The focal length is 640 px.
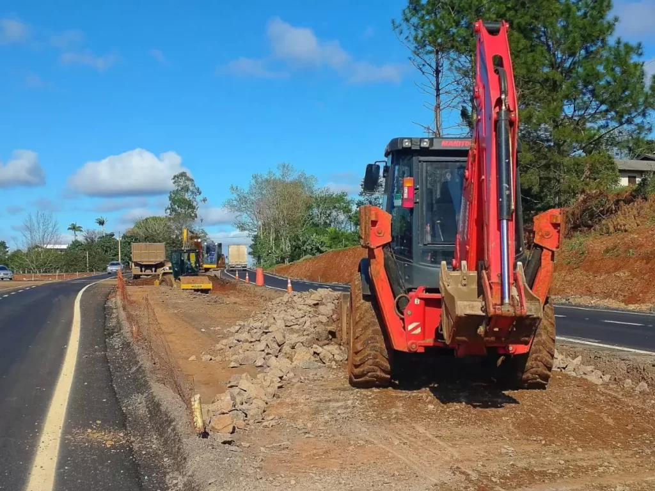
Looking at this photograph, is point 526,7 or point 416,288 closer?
point 416,288

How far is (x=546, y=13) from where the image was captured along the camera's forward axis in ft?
84.9

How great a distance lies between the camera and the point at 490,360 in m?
8.45

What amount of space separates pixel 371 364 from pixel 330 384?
926 millimetres

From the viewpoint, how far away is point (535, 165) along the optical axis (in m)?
27.0

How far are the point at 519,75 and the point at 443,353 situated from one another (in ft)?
67.5

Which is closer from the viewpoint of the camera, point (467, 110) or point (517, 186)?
point (517, 186)

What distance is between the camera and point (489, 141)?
231 inches

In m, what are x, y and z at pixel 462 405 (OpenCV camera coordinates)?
(1.45, 1.71, 6.87)

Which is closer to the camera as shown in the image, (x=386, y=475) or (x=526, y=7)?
(x=386, y=475)

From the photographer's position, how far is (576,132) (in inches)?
1032

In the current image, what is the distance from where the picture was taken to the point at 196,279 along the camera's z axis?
93.6 ft

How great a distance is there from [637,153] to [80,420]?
58.7m

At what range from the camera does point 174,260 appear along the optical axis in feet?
104

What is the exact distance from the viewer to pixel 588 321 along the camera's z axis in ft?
52.1

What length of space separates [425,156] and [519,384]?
283 cm

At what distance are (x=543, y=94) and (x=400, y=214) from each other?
20.6 metres

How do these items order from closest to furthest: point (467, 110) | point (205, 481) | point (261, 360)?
1. point (205, 481)
2. point (261, 360)
3. point (467, 110)

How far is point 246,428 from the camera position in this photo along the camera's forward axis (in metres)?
6.25

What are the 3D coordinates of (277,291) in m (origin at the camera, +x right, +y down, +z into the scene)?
(-2.25, 2.08, 28.69)

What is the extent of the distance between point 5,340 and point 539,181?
21.6 metres

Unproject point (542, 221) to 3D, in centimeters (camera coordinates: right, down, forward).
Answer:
(233, -26, 694)

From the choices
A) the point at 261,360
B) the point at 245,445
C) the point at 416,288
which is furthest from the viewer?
the point at 261,360
